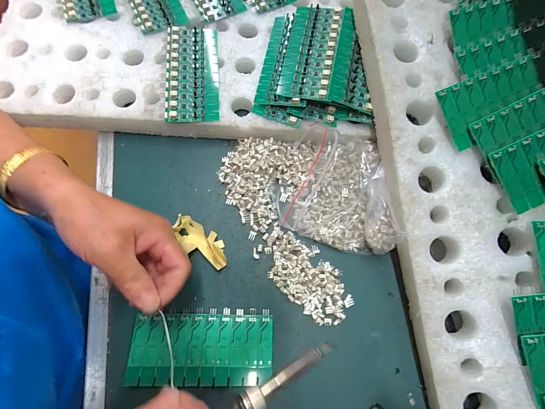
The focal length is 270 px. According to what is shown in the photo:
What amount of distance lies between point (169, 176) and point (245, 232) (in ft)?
0.382

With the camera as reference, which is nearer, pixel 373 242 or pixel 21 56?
pixel 373 242

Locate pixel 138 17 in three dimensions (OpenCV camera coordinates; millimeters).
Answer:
(-173, -242, 350)

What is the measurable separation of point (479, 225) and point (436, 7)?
0.244 meters

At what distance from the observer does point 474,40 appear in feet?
0.909

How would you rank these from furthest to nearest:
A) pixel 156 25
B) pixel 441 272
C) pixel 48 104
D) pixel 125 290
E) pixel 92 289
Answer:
1. pixel 156 25
2. pixel 48 104
3. pixel 92 289
4. pixel 441 272
5. pixel 125 290

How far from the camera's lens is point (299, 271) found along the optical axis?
0.986 ft

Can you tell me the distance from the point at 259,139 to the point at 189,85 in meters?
0.106

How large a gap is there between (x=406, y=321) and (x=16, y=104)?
50.6 cm

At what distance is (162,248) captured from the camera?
0.736ft

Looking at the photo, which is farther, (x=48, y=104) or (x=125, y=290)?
(x=48, y=104)

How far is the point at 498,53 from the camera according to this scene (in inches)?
10.63

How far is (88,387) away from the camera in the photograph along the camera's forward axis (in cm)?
26.1

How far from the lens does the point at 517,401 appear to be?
0.759 ft

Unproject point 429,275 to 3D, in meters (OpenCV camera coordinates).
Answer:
(0.150, 0.068, 0.260)

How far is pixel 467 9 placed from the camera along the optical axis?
282mm

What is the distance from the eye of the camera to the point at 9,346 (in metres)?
0.187

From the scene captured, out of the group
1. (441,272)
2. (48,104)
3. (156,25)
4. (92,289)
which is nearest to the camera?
(441,272)

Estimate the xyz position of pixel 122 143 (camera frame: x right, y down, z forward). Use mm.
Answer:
(-189, -77, 341)

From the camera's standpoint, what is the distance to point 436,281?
25.9 centimetres

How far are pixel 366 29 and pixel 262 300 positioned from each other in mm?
326

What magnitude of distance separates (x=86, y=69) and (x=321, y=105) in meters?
0.288

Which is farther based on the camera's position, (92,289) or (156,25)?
(156,25)
